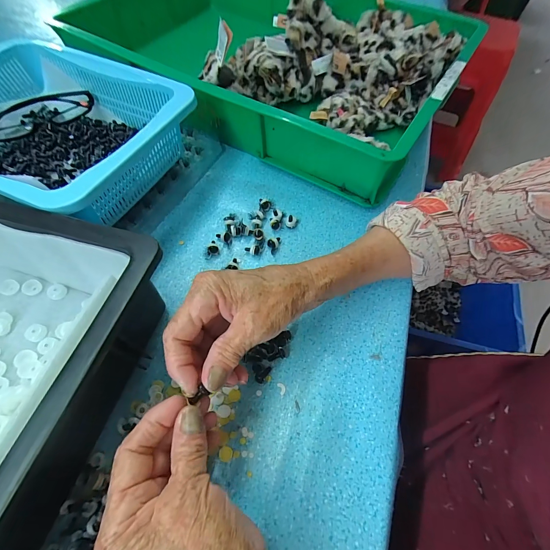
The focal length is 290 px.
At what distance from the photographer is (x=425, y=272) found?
0.927 ft

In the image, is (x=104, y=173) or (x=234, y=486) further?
(x=104, y=173)

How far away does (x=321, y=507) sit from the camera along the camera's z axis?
0.211 meters

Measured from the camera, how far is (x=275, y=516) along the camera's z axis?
20.6 centimetres

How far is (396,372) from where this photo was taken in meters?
0.265

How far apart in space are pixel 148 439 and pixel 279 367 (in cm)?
12.3

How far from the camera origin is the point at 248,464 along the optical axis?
22.8cm

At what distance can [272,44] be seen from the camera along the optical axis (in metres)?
0.416

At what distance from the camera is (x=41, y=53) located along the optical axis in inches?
15.01

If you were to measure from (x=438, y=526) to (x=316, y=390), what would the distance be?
0.256 meters

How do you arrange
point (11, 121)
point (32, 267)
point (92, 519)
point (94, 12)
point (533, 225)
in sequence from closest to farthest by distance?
point (92, 519), point (533, 225), point (32, 267), point (11, 121), point (94, 12)

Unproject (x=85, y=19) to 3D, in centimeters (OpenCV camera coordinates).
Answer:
(-31.3, -41.9, 52.1)

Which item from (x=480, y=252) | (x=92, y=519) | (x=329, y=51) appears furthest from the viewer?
(x=329, y=51)

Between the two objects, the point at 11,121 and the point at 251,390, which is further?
the point at 11,121

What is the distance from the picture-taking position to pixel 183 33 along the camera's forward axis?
2.066ft

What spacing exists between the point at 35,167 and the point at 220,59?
262 millimetres

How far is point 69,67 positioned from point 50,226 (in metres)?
0.267

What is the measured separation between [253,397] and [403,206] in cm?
23.0

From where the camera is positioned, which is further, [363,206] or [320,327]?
[363,206]

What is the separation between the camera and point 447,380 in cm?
39.0

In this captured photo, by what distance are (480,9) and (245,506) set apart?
2603 mm

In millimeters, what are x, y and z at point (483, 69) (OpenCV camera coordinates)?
(796, -773, 1136)

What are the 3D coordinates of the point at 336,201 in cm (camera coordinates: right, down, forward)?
(8.1, -9.3, 38.1)
